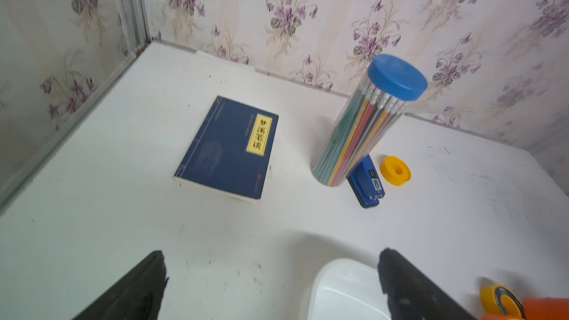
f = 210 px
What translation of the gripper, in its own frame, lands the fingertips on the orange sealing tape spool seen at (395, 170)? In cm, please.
23.7 to the right / 16.1 down / 29.8 forward

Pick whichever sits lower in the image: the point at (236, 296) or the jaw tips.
the point at (236, 296)

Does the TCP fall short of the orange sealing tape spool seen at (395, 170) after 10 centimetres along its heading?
yes

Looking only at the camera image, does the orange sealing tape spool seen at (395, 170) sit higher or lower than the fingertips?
higher

